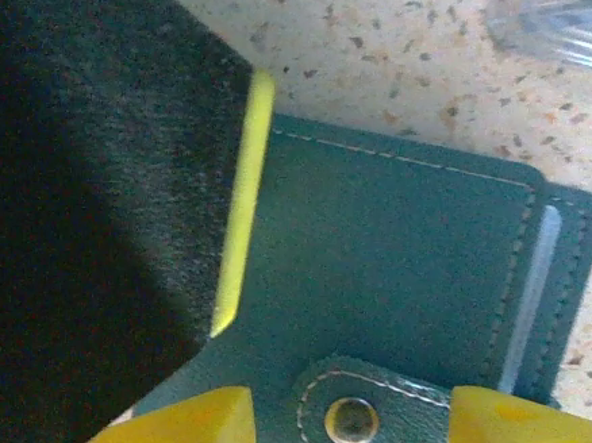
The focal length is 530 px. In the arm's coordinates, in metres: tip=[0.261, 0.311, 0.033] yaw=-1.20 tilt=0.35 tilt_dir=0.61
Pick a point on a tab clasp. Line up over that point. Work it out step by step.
Tab clasp: pixel (399, 435)
Going straight down, the gripper lands at: (351, 403)
Offset right in the picture ≈ 0.009 m
Offset up in the picture ≈ -0.005 m
Picture right, in the arm's axes = (cos(yaw), sin(yaw)) = (cos(-1.20), sin(-1.20)) = (0.362, -0.932)
Picture up, in the arm's axes = (-sin(yaw), cos(yaw)) = (0.932, 0.362)
Move = offset right × picture right + offset up × picture up = 0.009 × (0.362, -0.932) + (-0.005) × (0.932, 0.362) = (-0.001, -0.010) m
Target = tip + move = (0.261, 0.311) + (-0.001, -0.010) = (0.260, 0.301) m
Length of the move = √((-0.001)² + (-0.010)²) = 0.010 m
Lined up before moving (within 0.02 m)? 0.010 < 0.02, so yes
